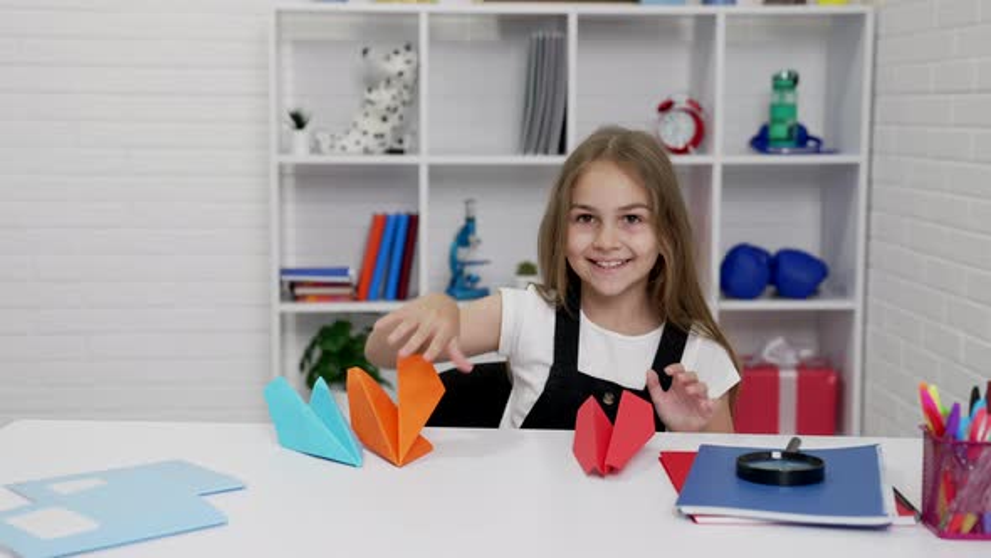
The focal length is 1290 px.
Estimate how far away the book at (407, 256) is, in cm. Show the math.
Edges: (415, 213), (401, 300)
Actual size ≈ 27.4 cm
Apparent size = sqrt((415 - 401)^2 + (300 - 213)^2) = 88 px
Depth = focal length * actual size / apparent size = 1290 * 27.4 / 88 = 401.7 cm
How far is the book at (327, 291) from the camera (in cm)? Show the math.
Edges: (292, 290), (354, 290)
Actual size ≈ 19.3 cm
Apparent size = 354 - 292 = 62 px
Depth = focal length * actual size / apparent size = 1290 * 19.3 / 62 = 401.6 cm
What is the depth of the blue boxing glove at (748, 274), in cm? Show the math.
Edges: (745, 242), (745, 299)
Actual size ≈ 17.6 cm
Apparent size = 299 - 242 = 57 px
Depth = focal length * actual size / apparent size = 1290 * 17.6 / 57 = 398.3 cm
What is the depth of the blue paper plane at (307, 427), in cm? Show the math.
Edges: (267, 383), (361, 465)
Actual size ≈ 17.9 cm
Apparent size = sqrt((361 - 267)^2 + (465 - 383)^2) = 125 px
Depth = focal length * actual size / apparent size = 1290 * 17.9 / 125 = 184.7 cm
